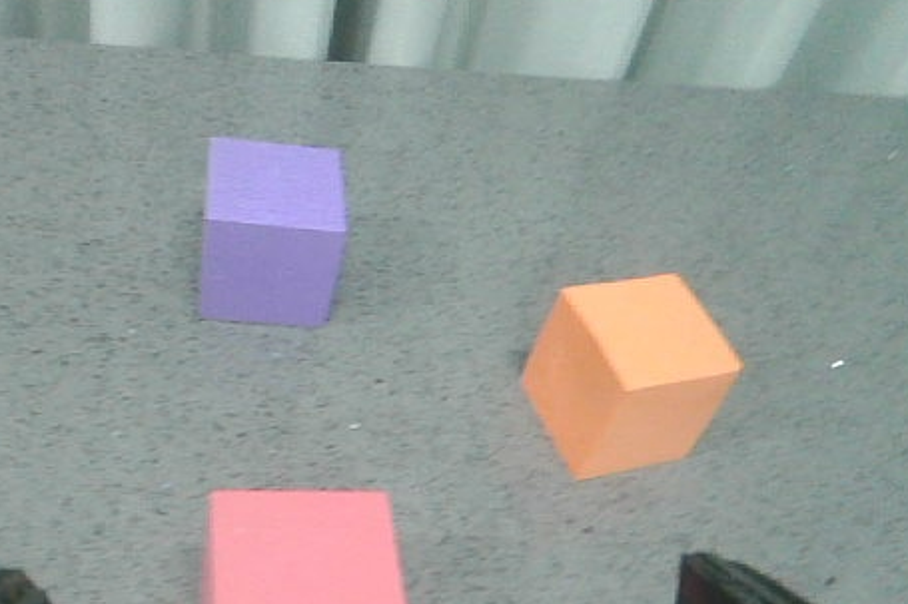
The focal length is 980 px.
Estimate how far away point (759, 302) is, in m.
0.537
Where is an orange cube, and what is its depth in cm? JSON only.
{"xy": [629, 369], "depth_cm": 39.5}
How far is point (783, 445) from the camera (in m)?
0.468
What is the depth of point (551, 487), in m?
0.428
